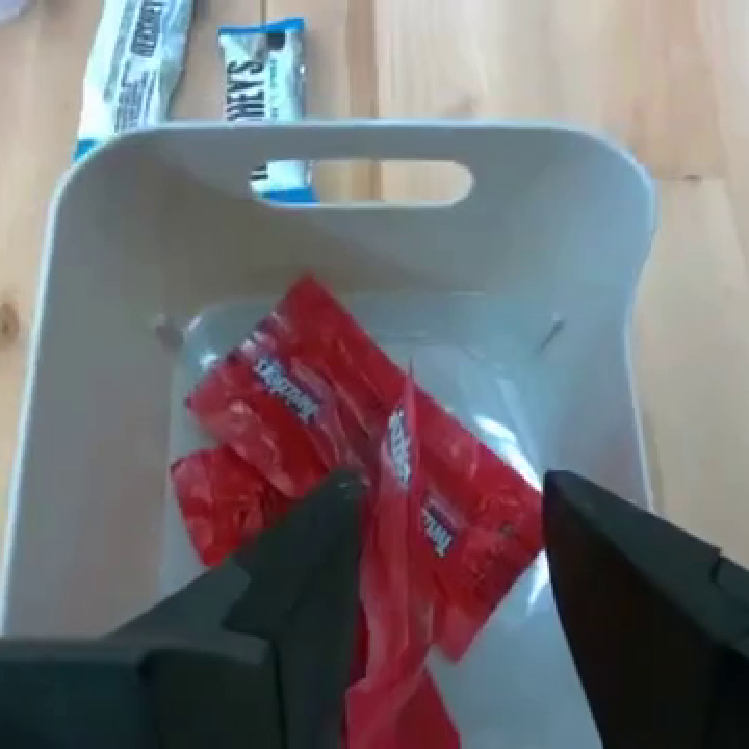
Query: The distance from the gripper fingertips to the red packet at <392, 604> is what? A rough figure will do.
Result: About 4 inches.
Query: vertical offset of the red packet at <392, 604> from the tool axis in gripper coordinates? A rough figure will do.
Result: 3 inches down.
